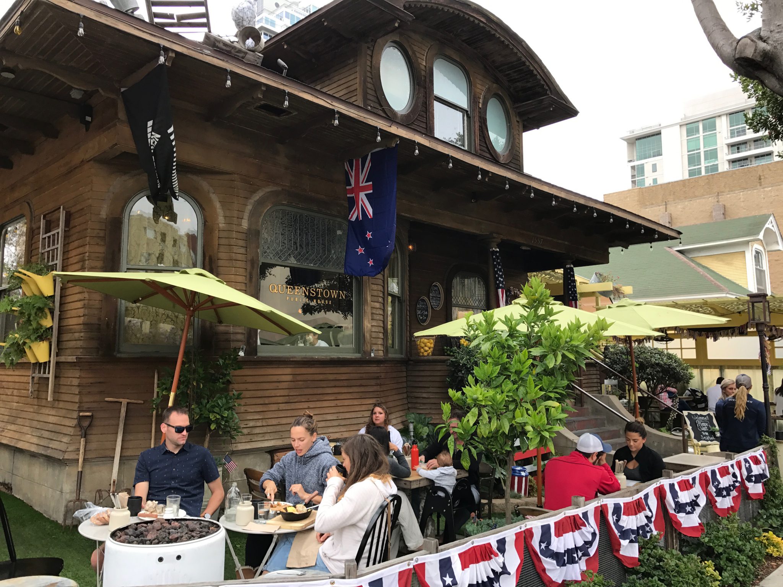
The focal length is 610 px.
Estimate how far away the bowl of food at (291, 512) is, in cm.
450.8
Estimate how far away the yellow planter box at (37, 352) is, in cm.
774.6
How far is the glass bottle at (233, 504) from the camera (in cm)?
470.7
